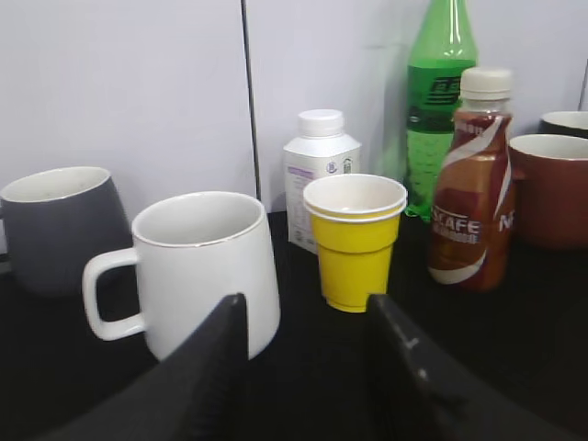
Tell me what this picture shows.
Several cups, mugs and bottles stand on a black surface in front of a pale wall, with the dark gripper fingers blurred in the foreground.
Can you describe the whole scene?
A group of drink containers stands on a black surface against a pale wall. There is a dark grey cup and a white mug on the left, a white bottle and a yellow cup in the middle, and a green bottle, a brown bottle and dark red and dark green cups toward the right. Two blurry dark gripper fingers reach in from the bottom.
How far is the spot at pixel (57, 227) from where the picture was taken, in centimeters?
Roughly 32.3 centimeters.
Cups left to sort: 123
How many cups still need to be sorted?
There are 123 cups left to sort.
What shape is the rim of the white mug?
Round, like a circle
